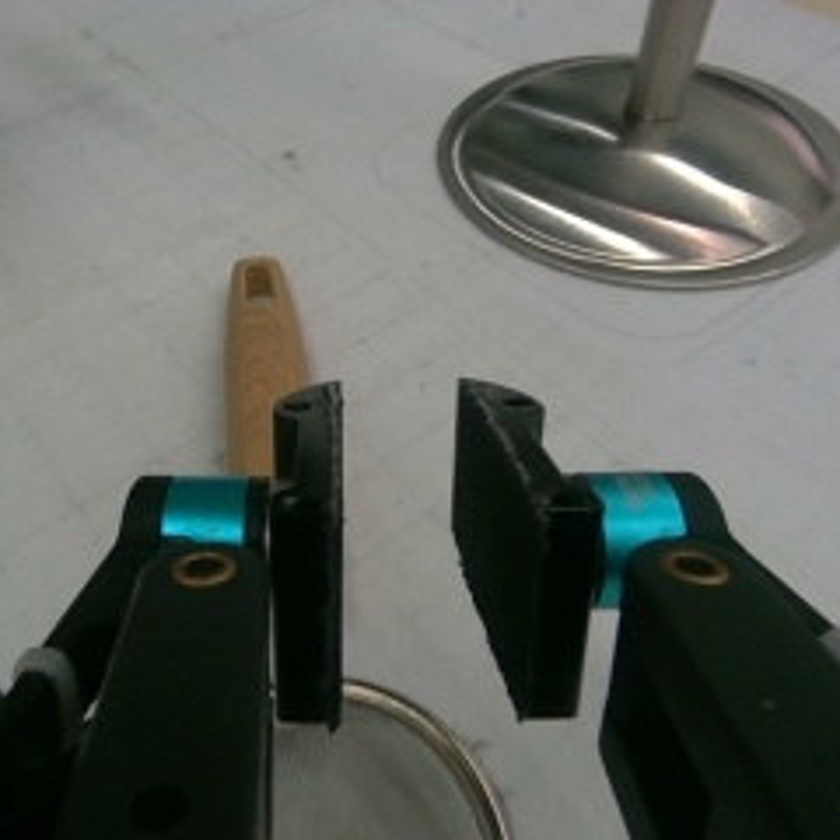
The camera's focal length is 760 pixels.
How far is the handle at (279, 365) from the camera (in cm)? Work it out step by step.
Actual span: about 2.3 cm
Edge pixels: (225, 365), (309, 365)
Span in pixels = 309 - 225 = 84 px
Distance = focal length * actual span / span in pixels = 760 * 2.3 / 84 = 20.8 cm
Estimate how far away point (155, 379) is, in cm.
23.1
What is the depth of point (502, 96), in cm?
31.2
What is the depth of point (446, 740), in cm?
15.6
